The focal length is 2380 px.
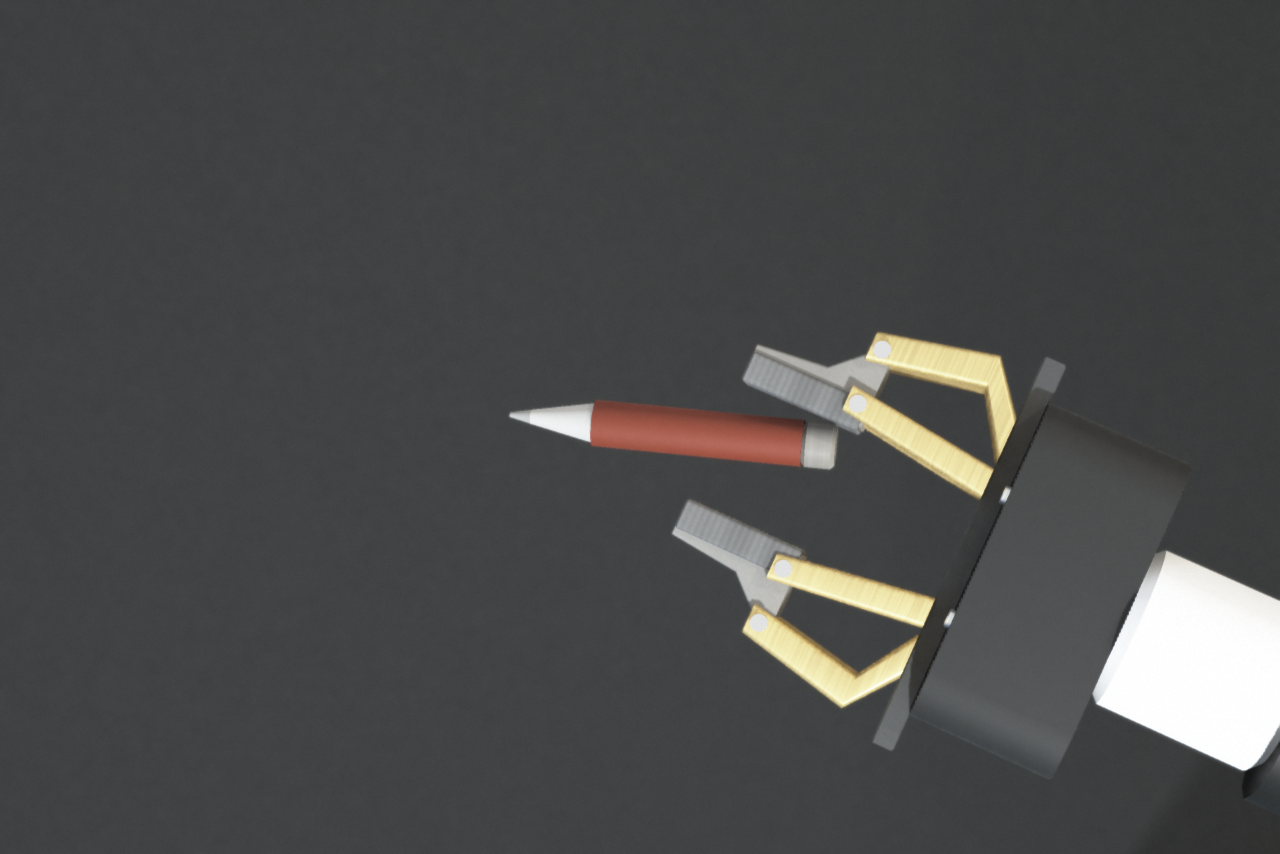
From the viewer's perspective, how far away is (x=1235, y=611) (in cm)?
58.5

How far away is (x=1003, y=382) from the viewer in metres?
0.60

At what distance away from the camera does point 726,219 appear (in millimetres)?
1736

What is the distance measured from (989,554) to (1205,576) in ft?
0.18

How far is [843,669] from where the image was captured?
1.970 ft

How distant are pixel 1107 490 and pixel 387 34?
1224 millimetres

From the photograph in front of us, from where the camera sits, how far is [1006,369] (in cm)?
173.4

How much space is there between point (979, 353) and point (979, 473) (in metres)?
0.03

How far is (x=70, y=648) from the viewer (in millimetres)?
1726

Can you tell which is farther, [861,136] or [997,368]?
[861,136]

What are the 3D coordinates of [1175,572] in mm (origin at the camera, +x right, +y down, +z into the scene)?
(133, 36, 590)

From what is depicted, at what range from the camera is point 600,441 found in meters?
0.62

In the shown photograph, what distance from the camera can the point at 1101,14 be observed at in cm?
174.1

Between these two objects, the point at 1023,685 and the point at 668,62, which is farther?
the point at 668,62

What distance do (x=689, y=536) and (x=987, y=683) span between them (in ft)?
0.28

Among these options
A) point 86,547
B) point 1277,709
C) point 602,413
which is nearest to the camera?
point 1277,709

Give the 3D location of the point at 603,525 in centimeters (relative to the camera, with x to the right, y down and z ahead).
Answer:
(-2.7, 7.2, 173.0)
